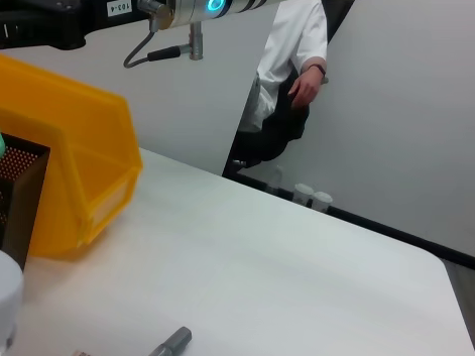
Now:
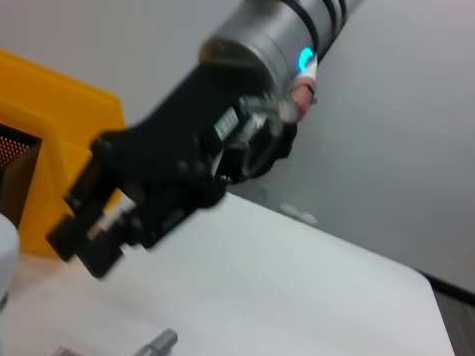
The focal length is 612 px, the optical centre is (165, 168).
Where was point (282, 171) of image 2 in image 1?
[296, 152]
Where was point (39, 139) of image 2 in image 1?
[47, 148]
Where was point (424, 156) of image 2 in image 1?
[439, 129]
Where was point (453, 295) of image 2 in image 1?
[472, 267]
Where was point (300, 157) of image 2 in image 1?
[313, 136]
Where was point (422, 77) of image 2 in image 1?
[434, 48]
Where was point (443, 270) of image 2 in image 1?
[462, 242]
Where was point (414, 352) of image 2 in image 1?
[429, 336]
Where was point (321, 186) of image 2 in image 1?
[336, 163]
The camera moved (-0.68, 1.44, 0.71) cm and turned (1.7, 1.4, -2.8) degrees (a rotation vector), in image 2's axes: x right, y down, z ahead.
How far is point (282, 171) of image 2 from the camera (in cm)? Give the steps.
In image 1: (296, 152)
Lens distortion: small
Corrected for the turn = (296, 152) rotated by (-1.7, -1.4, 2.8) degrees = (281, 176)
Parallax in y = 176 - 171 = 5 px, too small to triangulate
Depth by eye ~ 280.0 cm
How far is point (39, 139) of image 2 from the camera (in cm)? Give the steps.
In image 1: (47, 148)
Lens distortion: small
Corrected for the turn = (47, 148) rotated by (-1.7, -1.4, 2.8) degrees = (32, 160)
Parallax in y = 160 - 139 = 21 px
Pixels from centre = 160 - 168 = -8 px
Depth = (focal length * move down - pixels from centre * move ahead) / parallax = (612 * 1.44 - (-8) * 0.71) / 21 = (881.28 - (-5.68)) / 21 = 886.96 / 21 = 42.2 cm
